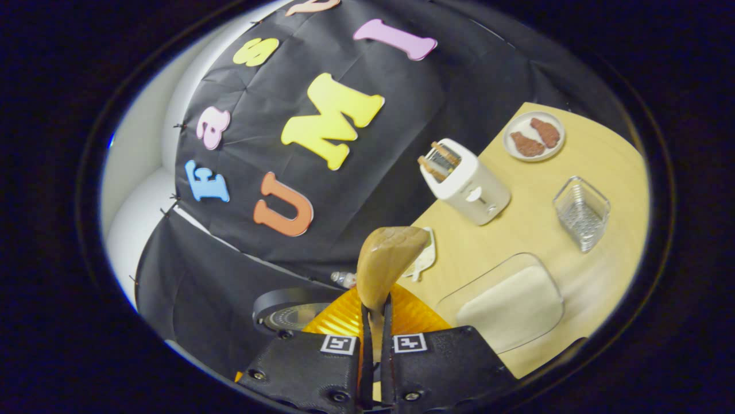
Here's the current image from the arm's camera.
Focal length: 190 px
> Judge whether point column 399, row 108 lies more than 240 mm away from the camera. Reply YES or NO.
YES
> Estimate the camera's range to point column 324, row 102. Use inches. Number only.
21.8
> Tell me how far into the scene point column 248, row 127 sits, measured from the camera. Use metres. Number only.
0.591
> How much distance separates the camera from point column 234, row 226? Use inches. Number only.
31.9
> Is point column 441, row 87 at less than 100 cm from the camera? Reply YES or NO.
YES
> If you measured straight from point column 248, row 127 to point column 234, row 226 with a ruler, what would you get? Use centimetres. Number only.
59.8
